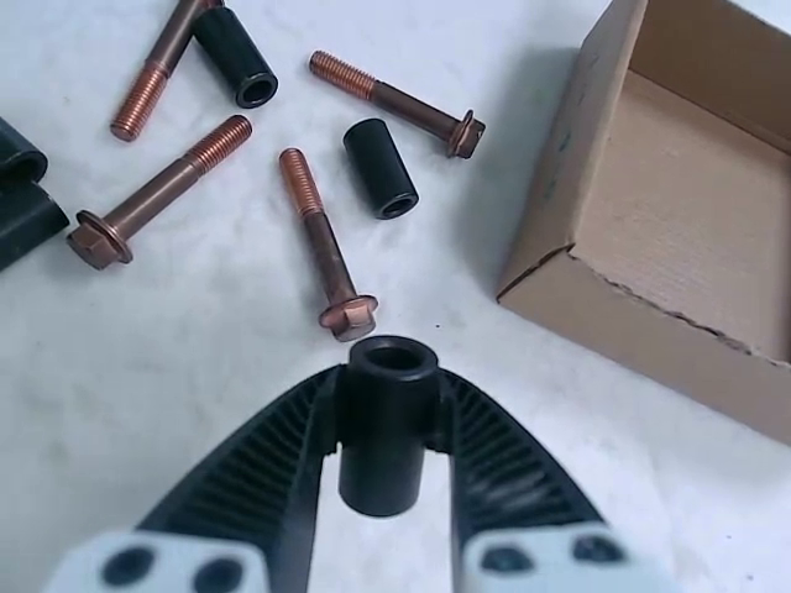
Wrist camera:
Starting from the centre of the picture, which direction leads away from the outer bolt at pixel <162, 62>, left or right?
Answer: right
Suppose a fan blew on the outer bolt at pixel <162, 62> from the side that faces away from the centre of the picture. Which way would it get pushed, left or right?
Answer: right
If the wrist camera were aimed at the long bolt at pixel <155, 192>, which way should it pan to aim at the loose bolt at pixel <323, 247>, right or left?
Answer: right
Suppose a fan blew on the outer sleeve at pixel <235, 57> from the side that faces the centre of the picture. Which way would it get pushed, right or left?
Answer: left
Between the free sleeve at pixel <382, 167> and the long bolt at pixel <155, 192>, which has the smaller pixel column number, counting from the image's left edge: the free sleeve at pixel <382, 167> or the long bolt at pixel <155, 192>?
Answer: the long bolt
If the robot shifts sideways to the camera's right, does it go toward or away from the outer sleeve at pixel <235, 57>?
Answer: away from
